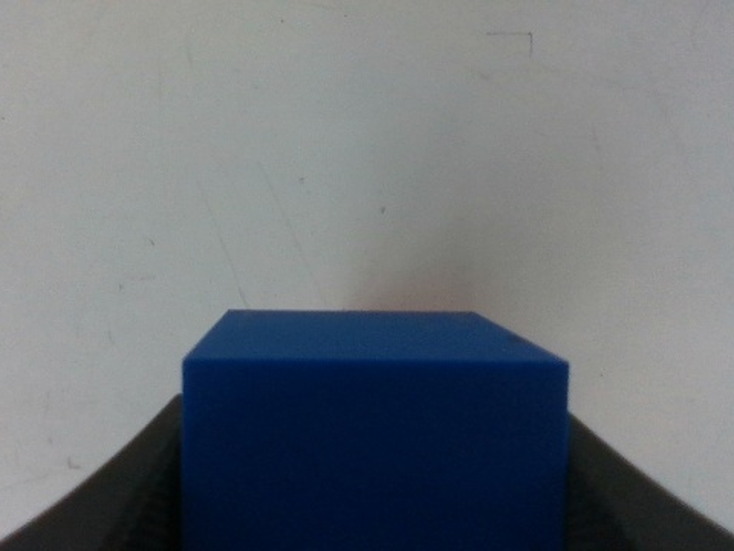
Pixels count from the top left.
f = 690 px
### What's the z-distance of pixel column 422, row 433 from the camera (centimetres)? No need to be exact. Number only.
9

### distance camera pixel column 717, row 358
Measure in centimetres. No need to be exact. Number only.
24

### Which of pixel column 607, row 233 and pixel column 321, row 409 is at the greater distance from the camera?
pixel column 607, row 233

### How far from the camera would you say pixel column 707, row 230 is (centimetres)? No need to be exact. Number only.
24

